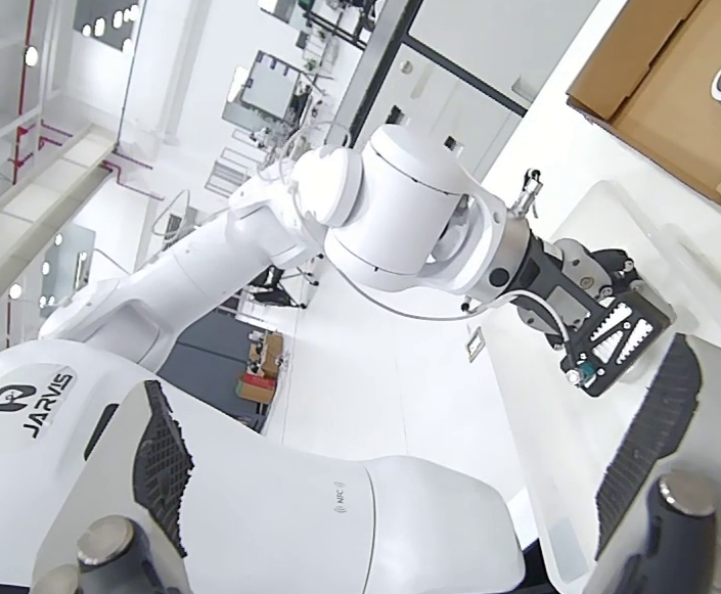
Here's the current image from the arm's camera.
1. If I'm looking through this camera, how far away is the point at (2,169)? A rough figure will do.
233 inches
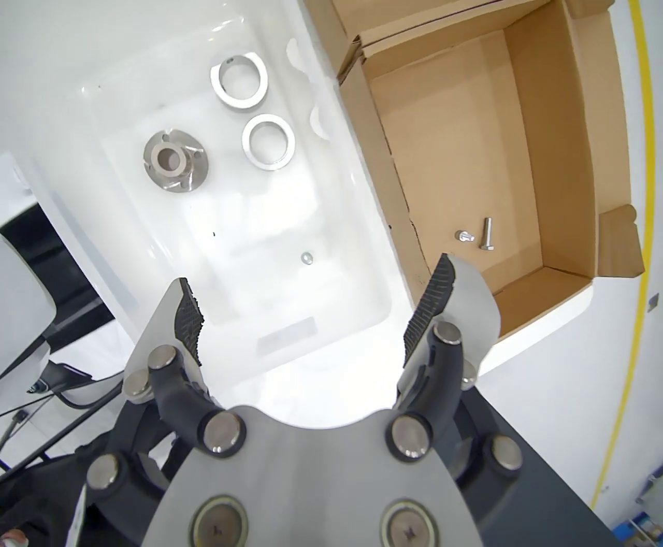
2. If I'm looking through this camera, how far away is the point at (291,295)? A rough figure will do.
12 inches
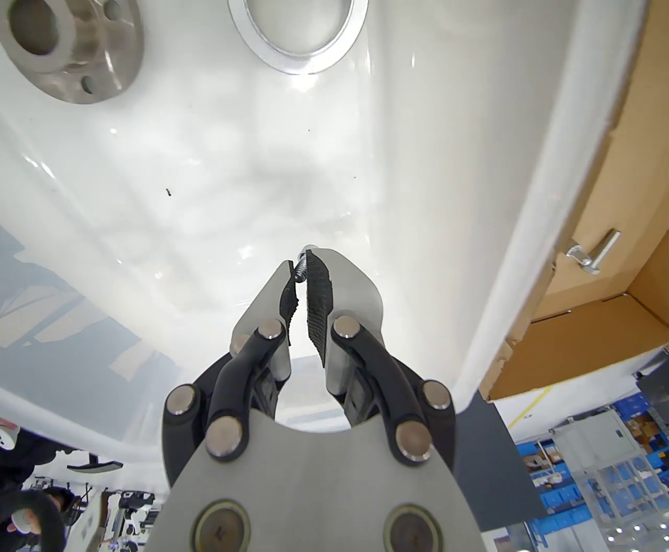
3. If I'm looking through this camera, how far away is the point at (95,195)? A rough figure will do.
5 inches
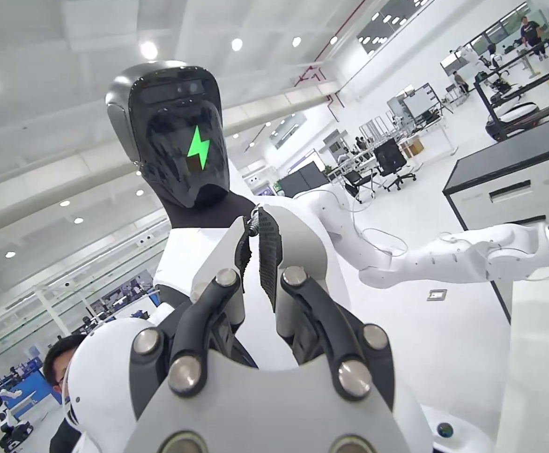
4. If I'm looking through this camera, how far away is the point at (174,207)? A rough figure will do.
15 inches
